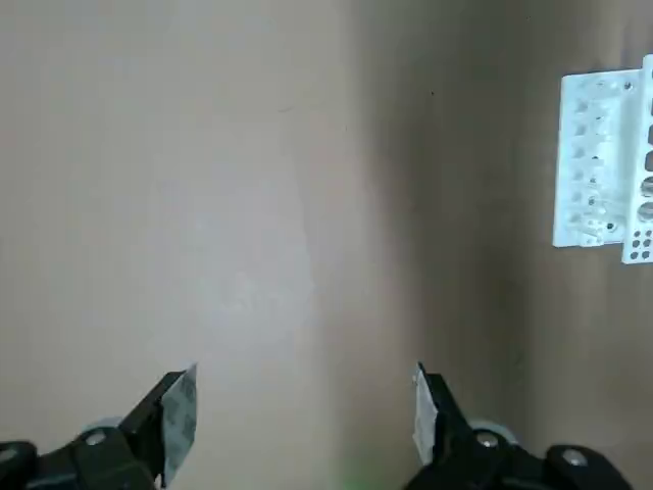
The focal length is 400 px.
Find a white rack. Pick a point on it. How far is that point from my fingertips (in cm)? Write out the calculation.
Where the fingertips would meet: at (307, 379), depth ≈ 15.6 cm
White rack: at (604, 181), depth ≈ 50.6 cm
Forward = object depth - fingertip depth = 50.6 - 15.6 = 35.0 cm
Right of the fingertips ≈ 36.4 cm
Down from the fingertips ≈ -14.0 cm
Straight-line distance = √(forward² + right² + down²) = √(35.0² + 36.4² + (-14.0)²) = 52.4 cm
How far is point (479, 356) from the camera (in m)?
0.58
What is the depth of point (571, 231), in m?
0.53
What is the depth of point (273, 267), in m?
0.55
